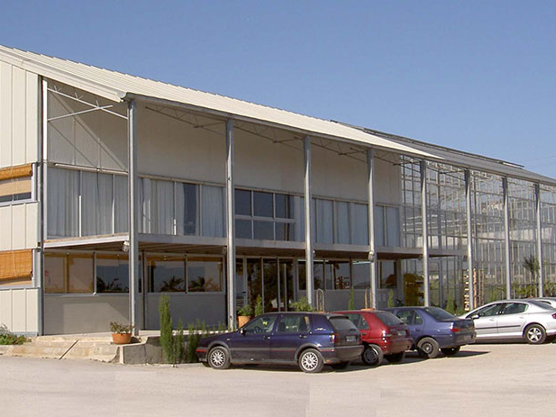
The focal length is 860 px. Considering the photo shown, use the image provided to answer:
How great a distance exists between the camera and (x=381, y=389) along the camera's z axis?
15086 mm

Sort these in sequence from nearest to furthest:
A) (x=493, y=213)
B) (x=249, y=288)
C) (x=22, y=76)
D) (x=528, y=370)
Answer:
(x=528, y=370) < (x=22, y=76) < (x=249, y=288) < (x=493, y=213)

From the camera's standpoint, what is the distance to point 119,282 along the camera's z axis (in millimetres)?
26423

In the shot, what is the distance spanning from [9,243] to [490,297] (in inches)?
1063

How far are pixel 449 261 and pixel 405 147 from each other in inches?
250

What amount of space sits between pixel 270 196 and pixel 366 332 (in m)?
12.1

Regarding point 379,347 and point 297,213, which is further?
point 297,213

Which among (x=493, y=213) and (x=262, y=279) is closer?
(x=262, y=279)

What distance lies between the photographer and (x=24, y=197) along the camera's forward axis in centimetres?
2479

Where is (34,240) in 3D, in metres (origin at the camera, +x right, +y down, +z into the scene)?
(-6.99, 0.91, 24.32)

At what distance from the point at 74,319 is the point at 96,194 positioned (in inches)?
153

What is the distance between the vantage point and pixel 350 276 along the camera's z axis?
36.6m

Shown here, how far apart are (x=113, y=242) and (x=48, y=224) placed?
2.60 m

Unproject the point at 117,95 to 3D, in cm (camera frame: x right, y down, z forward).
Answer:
(-422, -296, 2236)

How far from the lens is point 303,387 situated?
15.5m

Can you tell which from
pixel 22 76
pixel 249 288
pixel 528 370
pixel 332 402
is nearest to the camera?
pixel 332 402

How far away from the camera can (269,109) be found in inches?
1522

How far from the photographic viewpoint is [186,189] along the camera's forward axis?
28.9 metres

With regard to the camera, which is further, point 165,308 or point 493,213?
point 493,213

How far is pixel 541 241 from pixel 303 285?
16687 millimetres

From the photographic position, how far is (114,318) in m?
26.0

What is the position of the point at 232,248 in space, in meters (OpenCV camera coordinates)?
(-1.31, 1.13, 24.31)

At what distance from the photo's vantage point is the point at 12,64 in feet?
83.5
